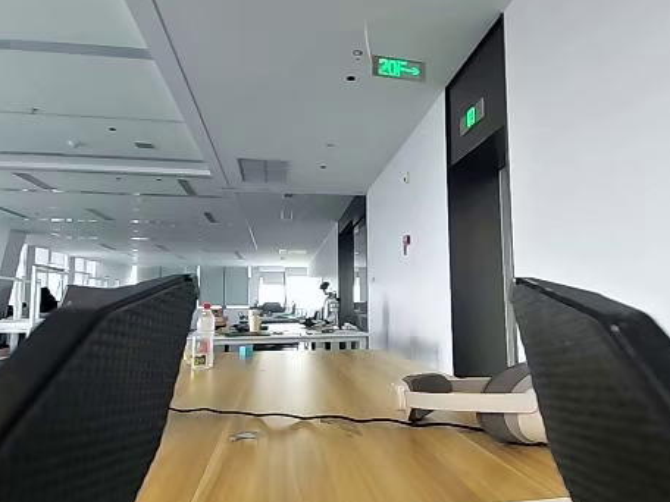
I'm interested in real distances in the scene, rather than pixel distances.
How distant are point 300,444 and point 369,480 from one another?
162 millimetres

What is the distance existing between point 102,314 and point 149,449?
0.03 meters

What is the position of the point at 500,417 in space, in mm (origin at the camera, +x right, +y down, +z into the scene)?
(236, 238, 612)

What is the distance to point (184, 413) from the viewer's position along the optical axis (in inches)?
32.35

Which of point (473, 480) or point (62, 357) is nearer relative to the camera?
point (62, 357)

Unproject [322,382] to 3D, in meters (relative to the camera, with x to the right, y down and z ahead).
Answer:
(-0.031, 0.328, 1.099)

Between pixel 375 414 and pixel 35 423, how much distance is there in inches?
30.90

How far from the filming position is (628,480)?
0.06 m

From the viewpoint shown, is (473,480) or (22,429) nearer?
(22,429)

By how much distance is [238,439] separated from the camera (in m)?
0.66

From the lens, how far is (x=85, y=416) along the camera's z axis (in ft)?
0.20

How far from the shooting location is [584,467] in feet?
0.22

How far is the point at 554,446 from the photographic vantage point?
79 millimetres

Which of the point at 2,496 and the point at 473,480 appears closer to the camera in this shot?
the point at 2,496

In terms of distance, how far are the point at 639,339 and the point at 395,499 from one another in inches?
18.14

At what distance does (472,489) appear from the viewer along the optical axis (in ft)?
1.53

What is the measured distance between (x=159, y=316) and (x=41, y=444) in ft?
0.10

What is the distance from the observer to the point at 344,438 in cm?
65.2

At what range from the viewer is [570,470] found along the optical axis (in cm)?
7.3

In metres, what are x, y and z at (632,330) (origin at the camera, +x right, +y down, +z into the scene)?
(0.043, 0.011, 0.061)

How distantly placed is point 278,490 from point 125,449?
0.47m
